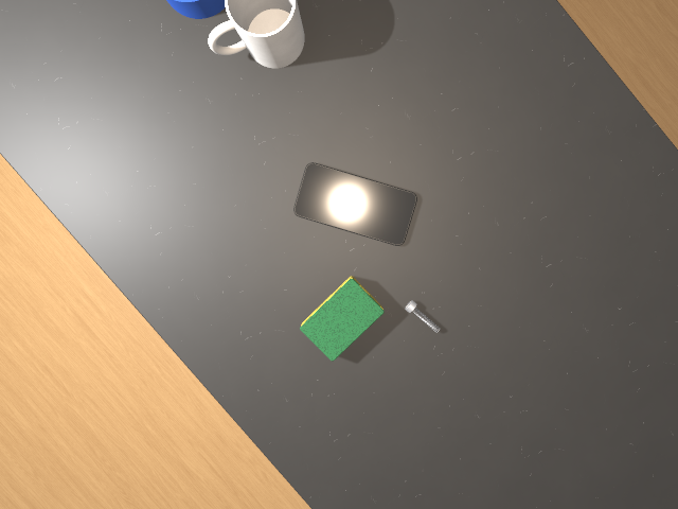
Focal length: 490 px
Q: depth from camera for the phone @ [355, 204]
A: 24.8 in
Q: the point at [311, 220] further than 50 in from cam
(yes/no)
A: No
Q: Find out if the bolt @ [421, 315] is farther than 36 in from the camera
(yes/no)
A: No
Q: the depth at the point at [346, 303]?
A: 24.2 in
